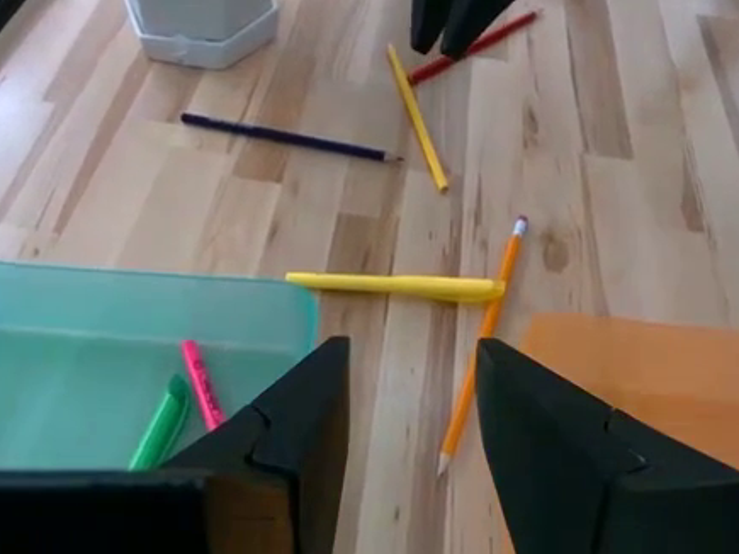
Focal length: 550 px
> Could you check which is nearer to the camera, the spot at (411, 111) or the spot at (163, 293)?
The spot at (163, 293).
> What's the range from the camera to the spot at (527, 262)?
373 mm.
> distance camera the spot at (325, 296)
350 mm.
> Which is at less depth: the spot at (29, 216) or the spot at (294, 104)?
The spot at (29, 216).
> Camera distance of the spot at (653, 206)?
406 mm.
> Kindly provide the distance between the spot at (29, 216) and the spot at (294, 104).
209 mm.
